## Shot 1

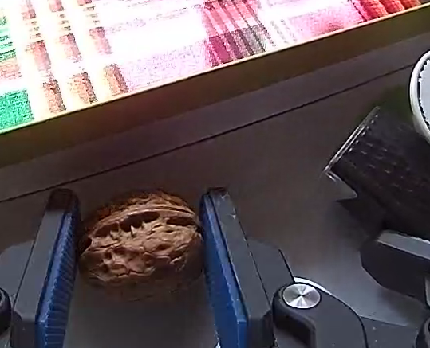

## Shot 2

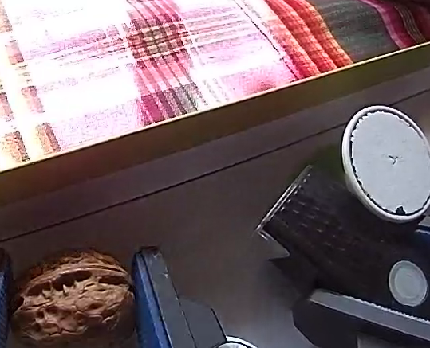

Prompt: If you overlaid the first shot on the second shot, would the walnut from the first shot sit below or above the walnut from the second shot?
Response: above

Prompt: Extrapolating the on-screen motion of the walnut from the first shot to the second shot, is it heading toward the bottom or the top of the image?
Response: the bottom

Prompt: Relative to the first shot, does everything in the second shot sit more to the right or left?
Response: left

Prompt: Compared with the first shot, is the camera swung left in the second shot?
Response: no

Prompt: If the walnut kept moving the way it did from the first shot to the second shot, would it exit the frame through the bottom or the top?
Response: the bottom

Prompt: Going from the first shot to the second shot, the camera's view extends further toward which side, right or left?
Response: right

